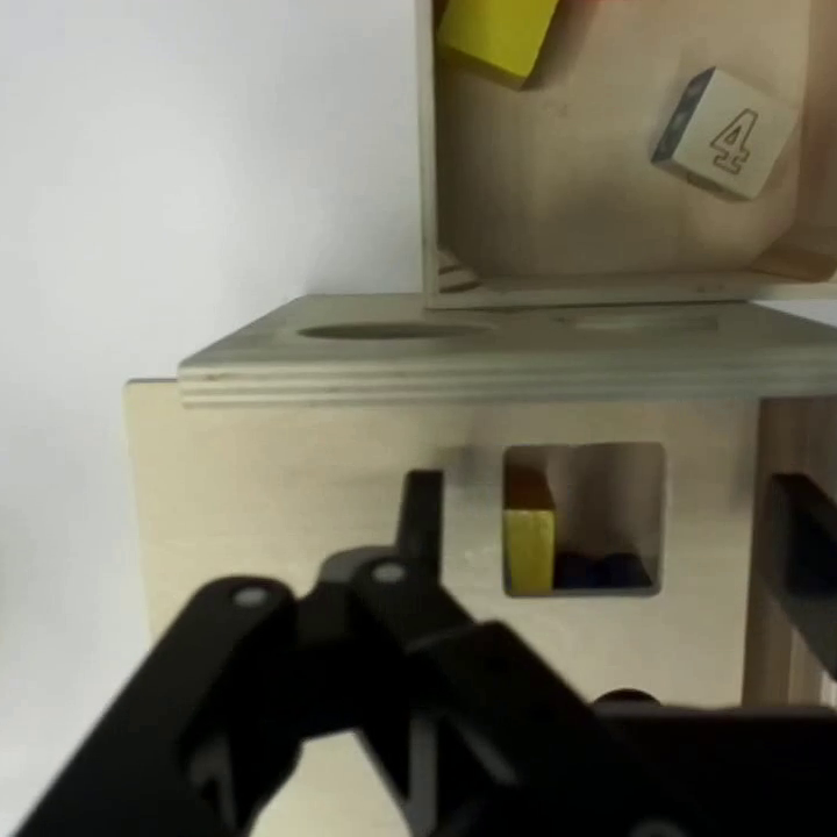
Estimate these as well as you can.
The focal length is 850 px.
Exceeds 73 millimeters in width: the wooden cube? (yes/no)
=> no
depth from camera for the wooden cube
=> 267 millimeters
